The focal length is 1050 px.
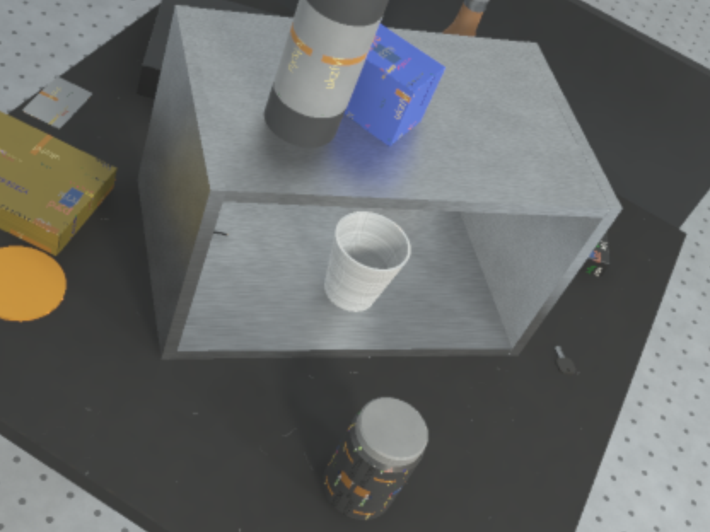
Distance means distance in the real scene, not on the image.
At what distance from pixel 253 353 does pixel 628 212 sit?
0.670m

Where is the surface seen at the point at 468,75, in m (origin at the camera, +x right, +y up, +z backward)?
(0.129, 0.216, -1.191)

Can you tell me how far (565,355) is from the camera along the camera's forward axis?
4.372ft

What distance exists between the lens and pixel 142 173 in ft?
4.180

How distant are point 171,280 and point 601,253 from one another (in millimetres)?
628

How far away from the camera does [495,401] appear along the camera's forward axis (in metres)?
1.249

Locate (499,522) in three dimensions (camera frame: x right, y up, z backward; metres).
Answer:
(0.155, -0.276, -1.141)

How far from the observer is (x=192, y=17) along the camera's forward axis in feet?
3.637

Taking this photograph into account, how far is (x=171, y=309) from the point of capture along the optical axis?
43.23 inches

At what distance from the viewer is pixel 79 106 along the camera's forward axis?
4.451ft

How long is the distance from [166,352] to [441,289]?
1.212 feet

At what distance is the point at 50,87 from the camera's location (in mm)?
1363

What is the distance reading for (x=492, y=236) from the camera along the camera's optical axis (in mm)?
1342

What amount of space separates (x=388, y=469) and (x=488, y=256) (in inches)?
16.50
